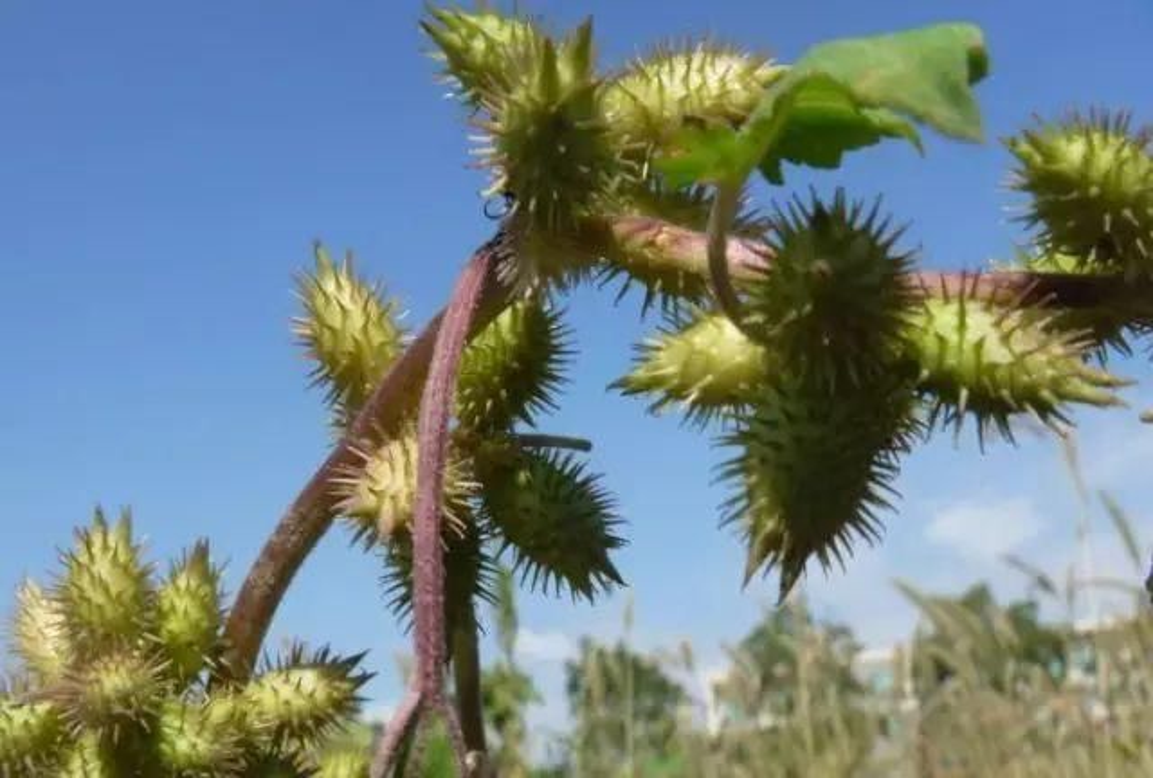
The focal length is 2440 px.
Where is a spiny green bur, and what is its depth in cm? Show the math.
Location: (815, 470)
Endpoints: (744, 575), (881, 377)
Size in pixels = √((881 - 744)² + (575 - 377)²) = 241 px
Actual size ≈ 2.1 cm
Distance from the camera = focal length · actual size / size in pixels = 2440 · 2.1 / 241 = 21.3 cm
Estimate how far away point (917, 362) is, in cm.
20.9
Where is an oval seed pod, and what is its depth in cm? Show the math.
Location: (552, 157)
Endpoints: (544, 281), (557, 44)
Size in pixels = √((557 - 544)² + (281 - 44)²) = 237 px
Actual size ≈ 2.1 cm
Distance from the camera = focal length · actual size / size in pixels = 2440 · 2.1 / 237 = 21.6 cm
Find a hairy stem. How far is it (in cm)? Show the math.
Location: (323, 497)
Endpoints: (222, 674), (489, 245)
Size in pixels = √((489 - 222)² + (674 - 245)²) = 505 px
Actual size ≈ 5.1 cm
Distance from the camera = focal length · actual size / size in pixels = 2440 · 5.1 / 505 = 24.6 cm
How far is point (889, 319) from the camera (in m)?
0.21
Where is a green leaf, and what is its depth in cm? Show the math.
Location: (845, 107)
Endpoints: (662, 171), (986, 56)
Size in pixels = √((986 - 662)² + (171 - 56)²) = 344 px
Actual size ≈ 2.8 cm
Distance from the camera = focal length · actual size / size in pixels = 2440 · 2.8 / 344 = 19.9 cm
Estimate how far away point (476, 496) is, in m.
0.25
